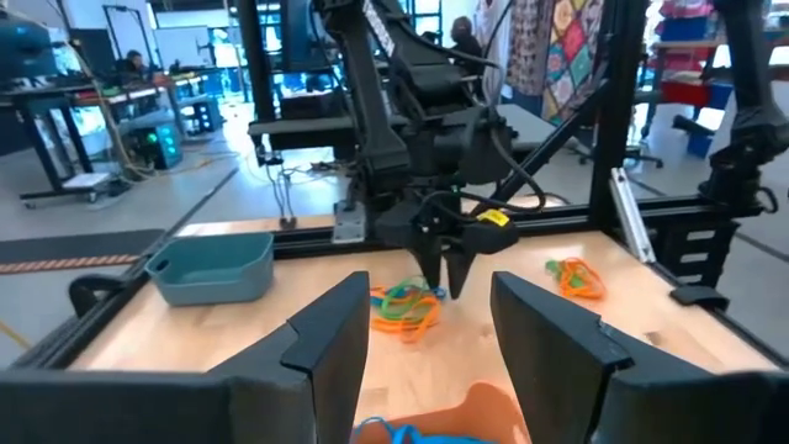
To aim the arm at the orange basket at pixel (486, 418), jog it 58 millimeters to the right and 190 millimeters down.
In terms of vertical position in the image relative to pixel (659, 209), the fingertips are further down.
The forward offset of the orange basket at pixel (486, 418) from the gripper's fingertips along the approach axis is 142 millimeters.
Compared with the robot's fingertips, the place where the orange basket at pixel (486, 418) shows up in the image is lower.
